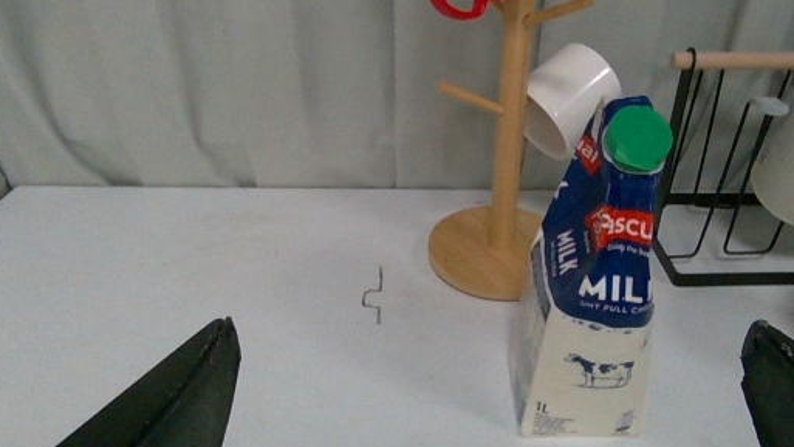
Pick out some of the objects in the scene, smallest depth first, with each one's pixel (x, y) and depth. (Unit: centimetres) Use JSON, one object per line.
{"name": "milk carton", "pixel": [581, 351], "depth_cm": 32.7}
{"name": "white mug", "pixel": [565, 92], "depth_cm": 45.8}

